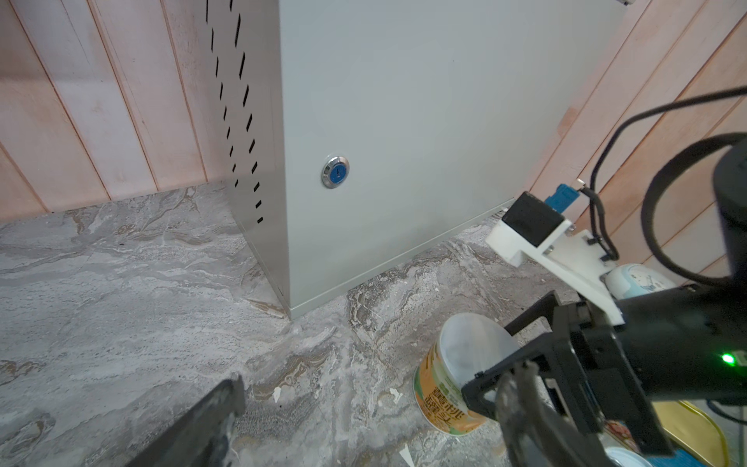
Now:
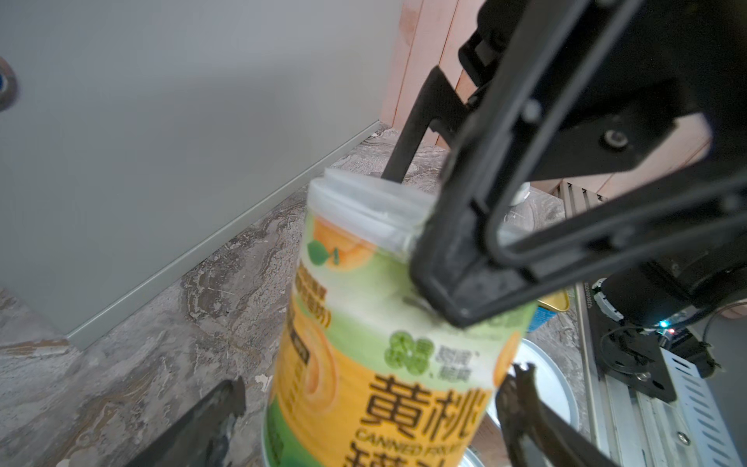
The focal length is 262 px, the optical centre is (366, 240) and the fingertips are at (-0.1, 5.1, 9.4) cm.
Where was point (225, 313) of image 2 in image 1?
[373, 329]
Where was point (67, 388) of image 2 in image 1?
[282, 341]
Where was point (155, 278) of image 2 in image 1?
[337, 287]
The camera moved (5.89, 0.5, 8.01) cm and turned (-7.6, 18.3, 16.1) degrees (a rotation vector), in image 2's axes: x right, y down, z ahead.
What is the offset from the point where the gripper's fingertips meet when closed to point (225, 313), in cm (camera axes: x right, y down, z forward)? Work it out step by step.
Match in image 1: (373, 329)
Lens distortion: small
Corrected for the turn = (373, 329) rotated by (7.6, -18.3, -16.1) degrees = (309, 300)
Disparity in x = 309 - 225 = 84 px
Pixels from centre = 309 - 366 = -57 px
Depth = (focal length * move right - pixels from centre * move ahead) / disparity = (262 * 5.89 - (-57) * 8.01) / 84 = (1543.18 - (-456.57)) / 84 = 1999.75 / 84 = 23.8 cm
Right of the camera ~ -12.7 cm
Down from the camera ~ 6.1 cm
Offset = (right, down, depth) - fingertips = (-12.7, 6.1, 23.8) - (-0.1, 5.1, 9.4) = (-12.6, 1.0, 14.4) cm
Is that point where the fingertips would close? no
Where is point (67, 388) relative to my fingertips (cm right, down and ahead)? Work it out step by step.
Match in image 1: (282, 341)
Lens distortion: small
Corrected for the turn = (282, 341) rotated by (7.6, -18.3, -16.1) degrees = (216, 348)
Disparity in x = 216 - 67 = 149 px
Pixels from centre = 216 - 366 = -150 px
Depth = (focal length * move right - pixels from centre * move ahead) / disparity = (262 * 5.89 - (-150) * 8.01) / 149 = (1543.18 - (-1201.5)) / 149 = 2744.68 / 149 = 18.4 cm
Right of the camera ~ -21.1 cm
Down from the camera ~ 9.7 cm
Offset = (right, down, depth) - fingertips = (-21.1, 9.7, 18.4) - (-0.1, 5.1, 9.4) = (-21.0, 4.6, 9.0) cm
Is that point where the fingertips would close? no
